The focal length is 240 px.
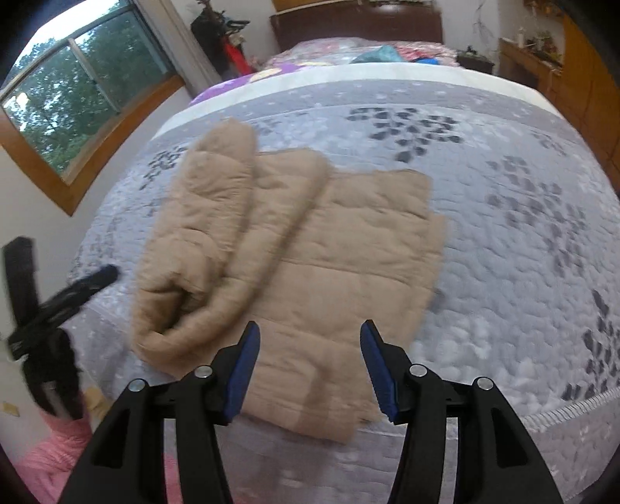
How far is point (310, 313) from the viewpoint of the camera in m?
0.179

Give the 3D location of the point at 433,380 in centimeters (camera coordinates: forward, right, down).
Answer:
(6.7, 4.2, 4.0)

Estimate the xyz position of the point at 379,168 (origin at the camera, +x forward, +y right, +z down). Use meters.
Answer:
(0.282, 0.089, -0.123)

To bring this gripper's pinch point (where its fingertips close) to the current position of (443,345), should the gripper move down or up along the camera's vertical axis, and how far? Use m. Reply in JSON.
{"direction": "down", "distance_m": 0.035}

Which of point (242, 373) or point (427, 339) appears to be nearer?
point (242, 373)

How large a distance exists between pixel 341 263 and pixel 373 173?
10.2 cm

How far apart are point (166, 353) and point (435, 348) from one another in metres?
0.238

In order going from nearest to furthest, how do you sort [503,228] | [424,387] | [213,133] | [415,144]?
[424,387] < [503,228] < [213,133] < [415,144]

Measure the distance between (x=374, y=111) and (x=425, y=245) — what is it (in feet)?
0.998

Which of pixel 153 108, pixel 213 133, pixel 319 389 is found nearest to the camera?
pixel 319 389

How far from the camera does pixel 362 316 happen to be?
0.559ft

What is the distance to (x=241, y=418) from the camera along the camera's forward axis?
7.55 inches

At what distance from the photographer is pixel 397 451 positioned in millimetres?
145

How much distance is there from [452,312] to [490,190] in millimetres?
167

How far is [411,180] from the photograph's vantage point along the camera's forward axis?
20.3 centimetres

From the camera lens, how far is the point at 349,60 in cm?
127.4

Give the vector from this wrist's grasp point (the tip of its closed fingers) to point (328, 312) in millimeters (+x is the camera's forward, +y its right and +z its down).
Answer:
(47, 12, 0)

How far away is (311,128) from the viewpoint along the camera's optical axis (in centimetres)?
36.6

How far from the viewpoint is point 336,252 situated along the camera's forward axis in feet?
0.634

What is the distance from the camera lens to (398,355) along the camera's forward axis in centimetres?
8.4

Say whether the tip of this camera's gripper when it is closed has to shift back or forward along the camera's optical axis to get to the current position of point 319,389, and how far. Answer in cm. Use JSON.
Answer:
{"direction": "forward", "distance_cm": 2.7}

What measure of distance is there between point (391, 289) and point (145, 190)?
1.914 feet

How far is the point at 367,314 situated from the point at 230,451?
0.649ft

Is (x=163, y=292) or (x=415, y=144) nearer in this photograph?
(x=163, y=292)

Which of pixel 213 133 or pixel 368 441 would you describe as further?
pixel 213 133

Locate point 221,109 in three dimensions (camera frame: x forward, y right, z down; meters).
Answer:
(0.575, -0.271, -0.469)

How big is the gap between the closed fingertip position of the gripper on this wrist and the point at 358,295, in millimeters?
60
